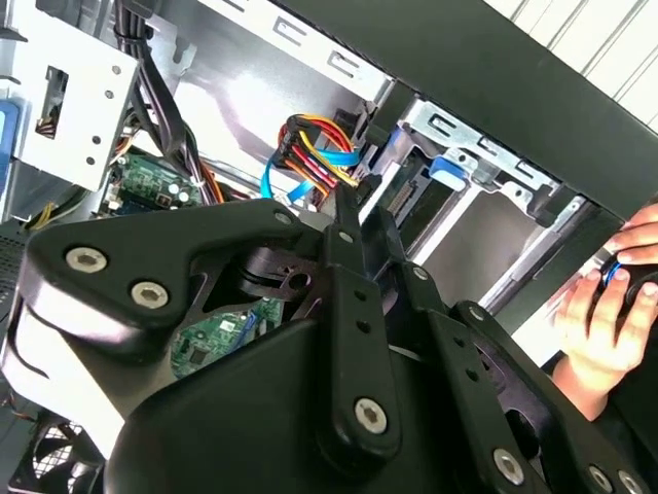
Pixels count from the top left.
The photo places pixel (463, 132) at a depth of 0.165 m.
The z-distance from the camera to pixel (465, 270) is 0.274 m.
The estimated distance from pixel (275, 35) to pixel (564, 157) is 0.127 m.
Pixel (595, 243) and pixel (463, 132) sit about 0.090 m from each other.
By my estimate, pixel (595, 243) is 0.192 m from the camera.
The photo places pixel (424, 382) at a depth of 0.087 m.
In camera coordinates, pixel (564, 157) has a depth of 0.169 m.
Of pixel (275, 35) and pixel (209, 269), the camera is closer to pixel (209, 269).
